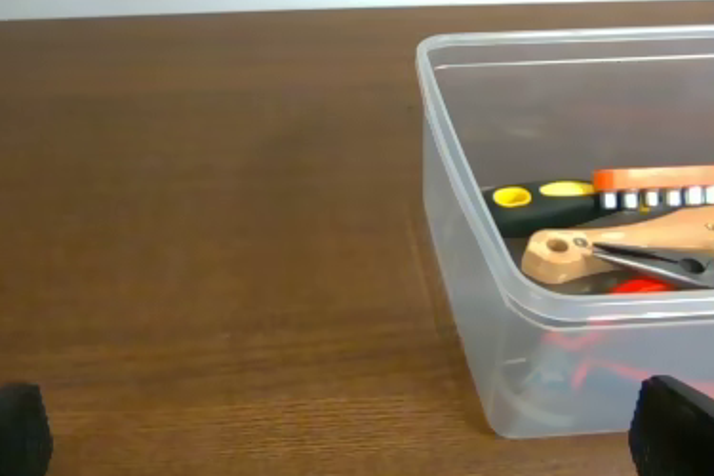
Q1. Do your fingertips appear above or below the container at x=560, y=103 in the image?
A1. In the image, the fingertips are below the container at x=560, y=103.

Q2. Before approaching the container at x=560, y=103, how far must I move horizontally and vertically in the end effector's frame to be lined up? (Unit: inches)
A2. You'd move 4.7 in right and 1.3 in down.

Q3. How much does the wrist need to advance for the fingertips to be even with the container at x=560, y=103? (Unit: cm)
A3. That'd be 26.1 cm.

